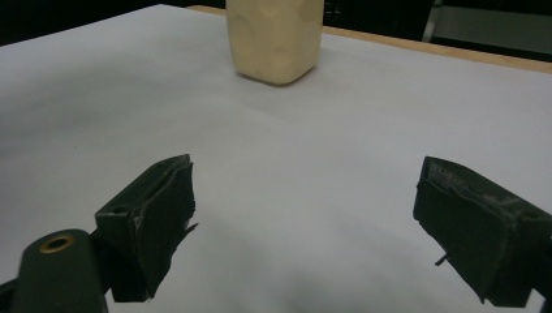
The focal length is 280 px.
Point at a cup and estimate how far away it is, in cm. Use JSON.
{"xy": [274, 39], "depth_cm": 26.7}
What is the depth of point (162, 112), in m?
0.27
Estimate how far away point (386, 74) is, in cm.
32.0
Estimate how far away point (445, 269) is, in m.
0.15
